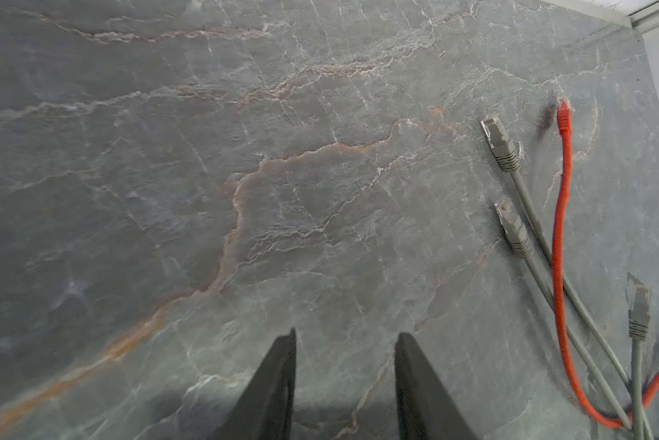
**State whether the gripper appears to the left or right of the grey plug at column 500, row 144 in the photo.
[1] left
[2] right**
[1] left

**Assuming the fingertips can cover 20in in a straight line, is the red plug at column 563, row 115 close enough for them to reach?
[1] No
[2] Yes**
[2] Yes

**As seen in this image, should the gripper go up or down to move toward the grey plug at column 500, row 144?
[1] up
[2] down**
[1] up

